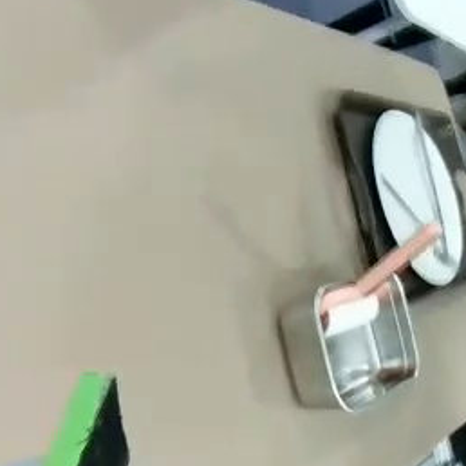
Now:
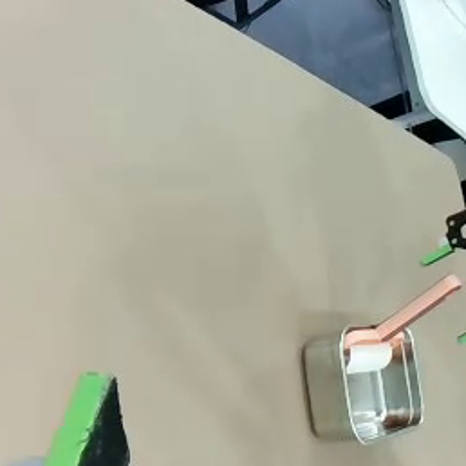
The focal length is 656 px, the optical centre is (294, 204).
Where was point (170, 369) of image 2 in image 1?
[126, 372]
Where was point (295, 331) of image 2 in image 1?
[269, 297]
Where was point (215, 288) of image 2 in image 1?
[168, 271]
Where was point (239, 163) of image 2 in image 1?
[183, 124]
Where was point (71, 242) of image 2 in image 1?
out of view
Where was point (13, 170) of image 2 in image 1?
out of view
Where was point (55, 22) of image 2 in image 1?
out of view
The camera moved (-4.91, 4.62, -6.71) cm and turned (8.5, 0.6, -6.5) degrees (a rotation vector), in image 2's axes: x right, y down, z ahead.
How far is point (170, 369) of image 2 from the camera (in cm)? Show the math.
Same point in image 1: (126, 372)
Lens distortion: too large to triangulate
Estimated depth ≈ 52.1 cm
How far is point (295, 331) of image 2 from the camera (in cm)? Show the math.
Same point in image 1: (269, 297)
Lens distortion: small
Without the rotation = (269, 297) rotated by (-8.5, -0.6, 6.5) degrees = (245, 395)
Shift in y = 395 - 331 = 64 px
Pixels from centre = 395 - 204 = 191 px
Depth = (focal length × move down - pixels from centre × move ahead) / shift = (656 × 4.62 - 191 × (-6.71)) / 64 = (3030.72 - (-1281.61)) / 64 = 4312.33 / 64 = 67.4 cm
